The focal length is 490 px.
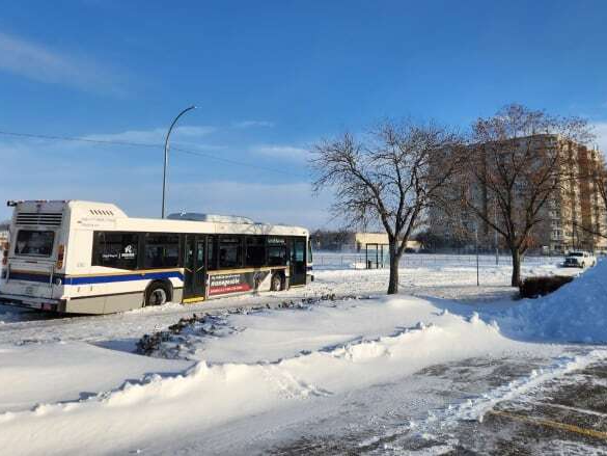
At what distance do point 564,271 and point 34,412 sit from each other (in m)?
41.6

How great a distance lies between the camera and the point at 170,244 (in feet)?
54.2

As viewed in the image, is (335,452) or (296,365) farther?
(296,365)

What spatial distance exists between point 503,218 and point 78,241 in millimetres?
22049

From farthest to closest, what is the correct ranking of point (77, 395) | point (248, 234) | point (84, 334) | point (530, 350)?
point (248, 234) → point (84, 334) → point (530, 350) → point (77, 395)

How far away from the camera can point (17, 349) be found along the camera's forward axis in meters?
7.18

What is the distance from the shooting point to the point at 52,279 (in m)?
13.4

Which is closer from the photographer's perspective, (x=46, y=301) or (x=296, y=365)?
(x=296, y=365)

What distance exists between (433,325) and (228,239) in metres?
10.7

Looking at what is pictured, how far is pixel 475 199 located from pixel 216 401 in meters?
24.4

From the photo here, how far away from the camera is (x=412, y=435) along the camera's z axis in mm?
4923

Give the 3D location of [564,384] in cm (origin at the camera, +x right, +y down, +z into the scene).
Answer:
(379, 227, 686)

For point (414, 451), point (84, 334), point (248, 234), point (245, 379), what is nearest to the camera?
point (414, 451)

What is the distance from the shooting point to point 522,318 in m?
12.2

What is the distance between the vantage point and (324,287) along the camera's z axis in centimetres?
2472

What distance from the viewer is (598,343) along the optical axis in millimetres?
10277

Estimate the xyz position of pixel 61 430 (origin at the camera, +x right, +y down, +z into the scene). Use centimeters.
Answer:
(-223, 188, 468)

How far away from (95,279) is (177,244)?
328cm

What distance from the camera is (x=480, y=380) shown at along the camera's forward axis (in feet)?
23.5

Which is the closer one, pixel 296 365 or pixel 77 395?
pixel 77 395

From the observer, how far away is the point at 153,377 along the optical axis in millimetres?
5782

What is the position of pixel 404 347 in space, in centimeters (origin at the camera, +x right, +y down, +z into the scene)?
(184, 217, 880)

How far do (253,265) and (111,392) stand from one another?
15122mm
